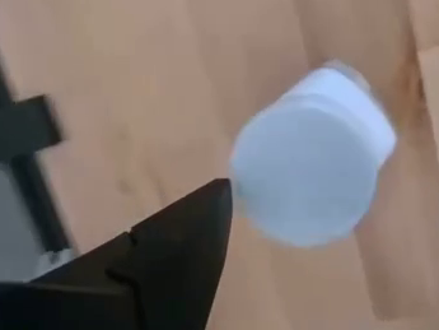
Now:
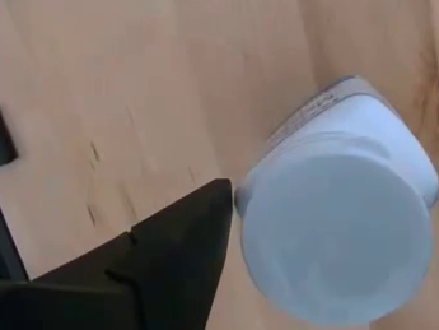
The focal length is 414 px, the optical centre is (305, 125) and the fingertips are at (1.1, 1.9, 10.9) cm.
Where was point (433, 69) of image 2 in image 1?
[411, 51]
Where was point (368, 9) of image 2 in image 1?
[352, 1]
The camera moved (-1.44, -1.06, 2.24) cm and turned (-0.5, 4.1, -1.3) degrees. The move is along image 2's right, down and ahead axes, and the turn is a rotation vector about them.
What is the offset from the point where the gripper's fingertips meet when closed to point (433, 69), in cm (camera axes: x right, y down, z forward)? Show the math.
In image 1: (411, 51)
Lens distortion: small
With the camera's turn undone = (411, 51) rotated by (0.5, -4.1, 1.3) degrees = (382, 51)
Disparity in x = 382 - 433 = -51 px
Pixels from centre = 382 - 305 = 77 px
Depth = (focal length × move right - pixels from centre × move ahead) / disparity = (414 × (-1.44) - 77 × 2.24) / (-51) = (-596.16 - 172.48) / (-51) = -768.64 / (-51) = 15.1 cm
Right of the camera = (x - centre x) × depth / focal length = (433 - 305) × 15.1 / 414 = 4.7 cm
Down from the camera = (y - centre y) × depth / focal length = (69 - 125) × 15.1 / 414 = -2.0 cm
Offset = (right, down, depth) - fingertips = (4.7, -2.0, 15.1) - (1.1, 1.9, 10.9) = (3.6, -3.9, 4.2) cm
Would closing now pinch that exact spot? no
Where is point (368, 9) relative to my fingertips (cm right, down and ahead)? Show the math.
In image 1: (352, 1)
Lens distortion: small
With the camera's turn undone = (352, 1) rotated by (0.5, -4.1, 1.3) degrees = (325, -1)
Disparity in x = 325 - 368 = -43 px
Pixels from centre = 325 - 305 = 20 px
Depth = (focal length × move right - pixels from centre × move ahead) / disparity = (414 × (-1.44) - 20 × 2.24) / (-43) = (-596.16 - 44.8) / (-43) = -640.96 / (-43) = 14.9 cm
Right of the camera = (x - centre x) × depth / focal length = (368 - 305) × 14.9 / 414 = 2.3 cm
Down from the camera = (y - centre y) × depth / focal length = (9 - 125) × 14.9 / 414 = -4.2 cm
Offset = (right, down, depth) - fingertips = (2.3, -4.2, 14.9) - (1.1, 1.9, 10.9) = (1.2, -6.1, 4.0) cm
Would closing now pinch that exact spot? no
